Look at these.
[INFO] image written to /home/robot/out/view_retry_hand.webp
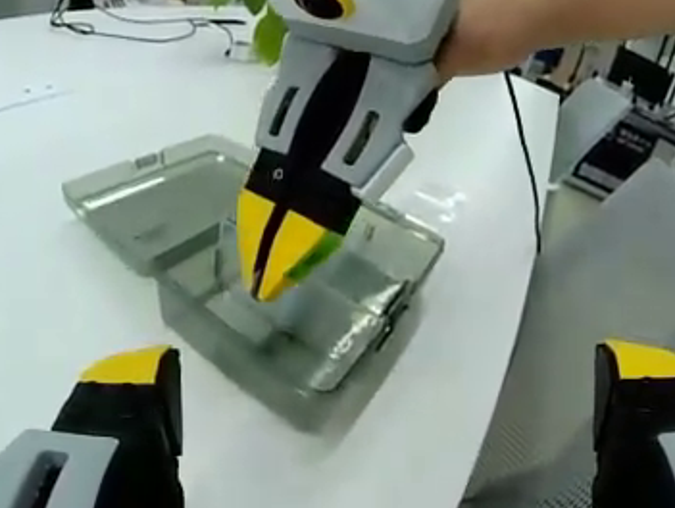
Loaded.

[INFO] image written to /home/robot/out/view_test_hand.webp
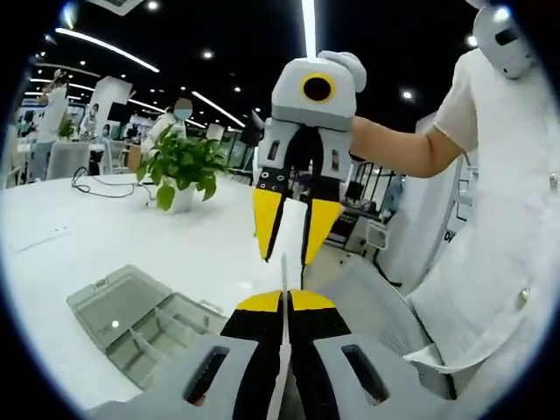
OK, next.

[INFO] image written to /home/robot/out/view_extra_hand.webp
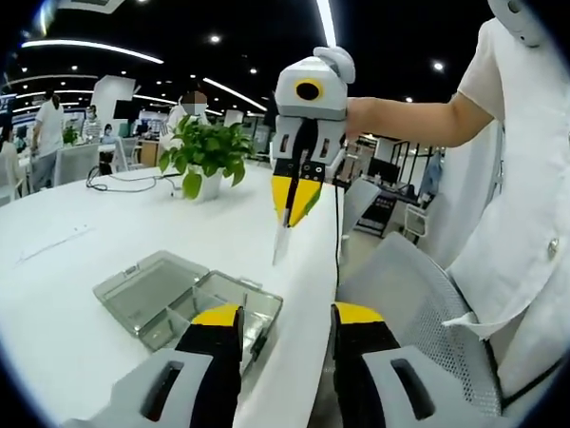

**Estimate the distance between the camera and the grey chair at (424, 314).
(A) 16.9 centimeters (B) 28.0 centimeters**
A

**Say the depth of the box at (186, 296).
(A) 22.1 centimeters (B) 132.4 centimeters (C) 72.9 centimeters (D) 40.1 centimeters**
A

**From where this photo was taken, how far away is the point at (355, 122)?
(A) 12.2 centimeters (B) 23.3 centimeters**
B

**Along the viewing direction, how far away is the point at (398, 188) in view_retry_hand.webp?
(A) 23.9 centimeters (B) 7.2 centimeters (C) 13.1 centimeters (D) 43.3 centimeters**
D

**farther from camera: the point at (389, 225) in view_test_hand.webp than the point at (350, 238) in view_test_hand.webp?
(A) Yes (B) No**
B

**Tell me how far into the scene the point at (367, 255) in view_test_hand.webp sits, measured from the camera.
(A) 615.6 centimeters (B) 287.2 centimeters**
B

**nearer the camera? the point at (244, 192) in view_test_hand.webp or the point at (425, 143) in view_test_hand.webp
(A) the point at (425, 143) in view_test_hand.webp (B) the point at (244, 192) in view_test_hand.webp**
A

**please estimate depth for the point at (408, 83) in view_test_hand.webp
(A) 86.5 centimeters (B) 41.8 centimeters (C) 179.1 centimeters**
C

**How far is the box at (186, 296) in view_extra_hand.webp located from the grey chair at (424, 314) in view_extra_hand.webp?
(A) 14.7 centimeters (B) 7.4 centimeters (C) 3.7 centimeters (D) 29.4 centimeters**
D

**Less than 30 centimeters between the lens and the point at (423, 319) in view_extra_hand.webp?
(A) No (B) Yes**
B

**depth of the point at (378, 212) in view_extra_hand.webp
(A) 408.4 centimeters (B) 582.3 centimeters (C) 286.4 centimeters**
C

